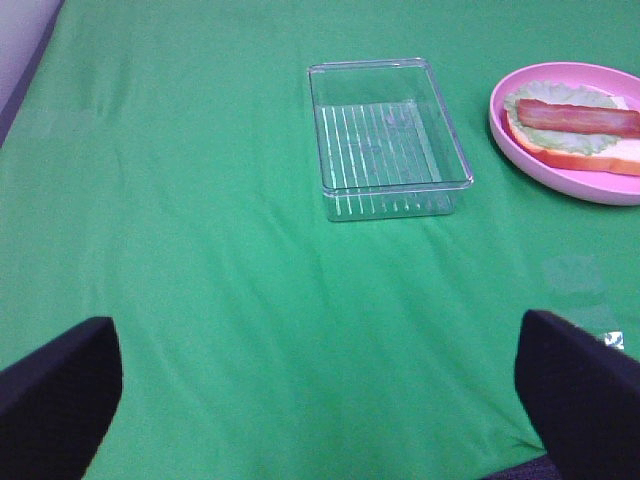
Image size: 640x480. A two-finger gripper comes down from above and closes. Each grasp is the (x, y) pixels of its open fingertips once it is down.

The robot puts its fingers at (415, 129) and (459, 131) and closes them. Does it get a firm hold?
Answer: Yes

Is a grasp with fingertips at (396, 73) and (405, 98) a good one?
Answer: Yes

